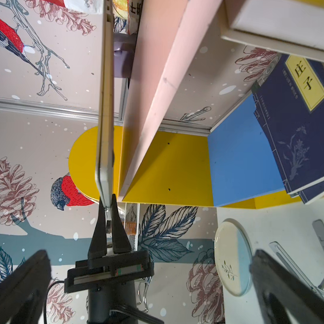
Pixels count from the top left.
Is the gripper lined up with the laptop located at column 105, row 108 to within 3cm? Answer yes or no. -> no
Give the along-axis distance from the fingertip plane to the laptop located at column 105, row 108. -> 0.095m
